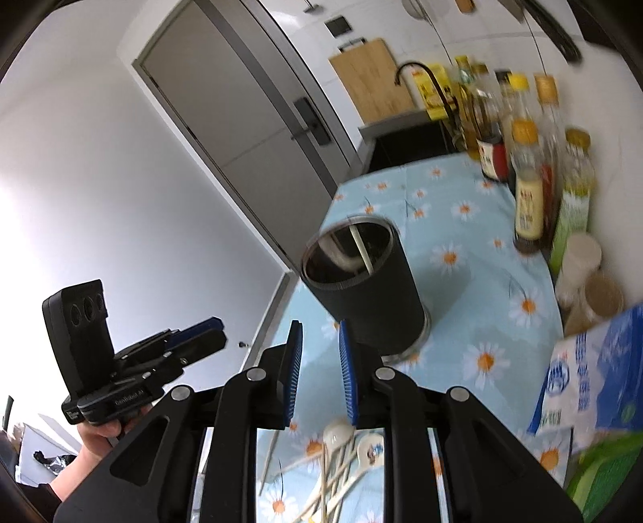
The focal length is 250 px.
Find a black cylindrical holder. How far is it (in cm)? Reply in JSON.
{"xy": [367, 287], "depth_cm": 20.9}
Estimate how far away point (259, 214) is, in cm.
168.0
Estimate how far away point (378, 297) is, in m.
0.220
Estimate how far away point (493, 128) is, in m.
0.335
